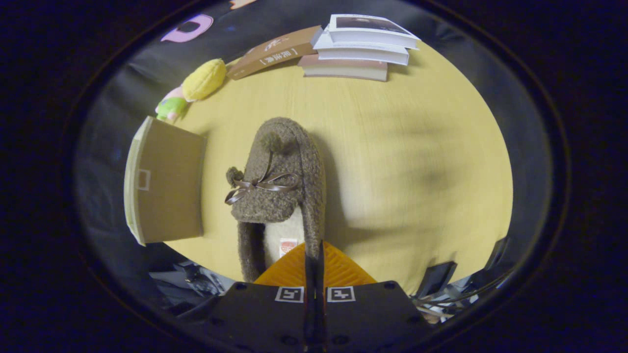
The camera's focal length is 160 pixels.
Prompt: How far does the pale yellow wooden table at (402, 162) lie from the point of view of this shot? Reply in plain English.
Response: It's about 20.4 cm away.

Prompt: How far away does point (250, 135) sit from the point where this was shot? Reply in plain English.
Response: Close to 27.7 cm.

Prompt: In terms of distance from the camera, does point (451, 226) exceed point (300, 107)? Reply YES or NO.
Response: NO

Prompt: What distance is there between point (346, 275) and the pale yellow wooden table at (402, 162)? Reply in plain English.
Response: Close to 18.5 cm.

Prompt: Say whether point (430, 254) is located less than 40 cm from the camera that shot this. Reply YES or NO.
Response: YES

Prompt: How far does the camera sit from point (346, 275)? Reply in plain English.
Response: I'd say 8.6 cm.

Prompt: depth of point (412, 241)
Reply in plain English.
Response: It's about 18.3 cm away.

